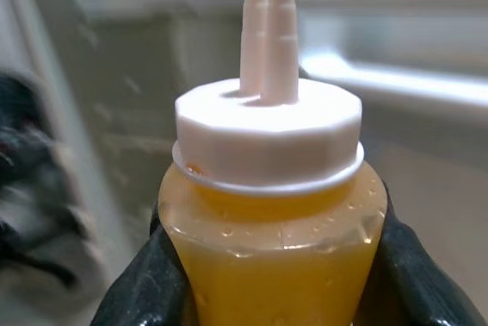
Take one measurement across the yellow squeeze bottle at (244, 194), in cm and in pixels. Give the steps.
Real size ≈ 4.5 cm
Endpoints: (159, 194), (386, 194)
Size in the image = 386 - 159 = 227 px
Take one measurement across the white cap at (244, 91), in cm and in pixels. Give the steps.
Real size ≈ 3.1 cm
Endpoints: (189, 91), (347, 91)
Size in the image = 347 - 189 = 158 px
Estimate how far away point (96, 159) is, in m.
0.604
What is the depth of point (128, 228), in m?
0.704
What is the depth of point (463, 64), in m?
0.174
